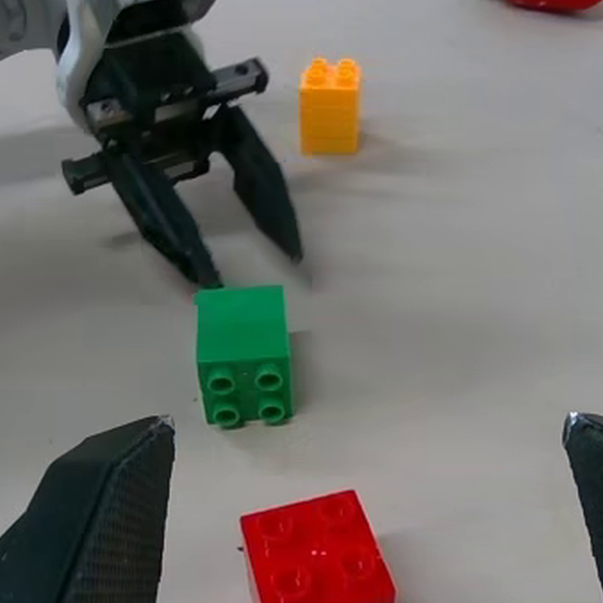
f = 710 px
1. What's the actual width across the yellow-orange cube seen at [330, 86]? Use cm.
3.1
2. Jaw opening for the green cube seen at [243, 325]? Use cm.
3.0
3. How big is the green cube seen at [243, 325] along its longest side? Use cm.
4.6
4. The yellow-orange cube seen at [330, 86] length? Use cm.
4.5
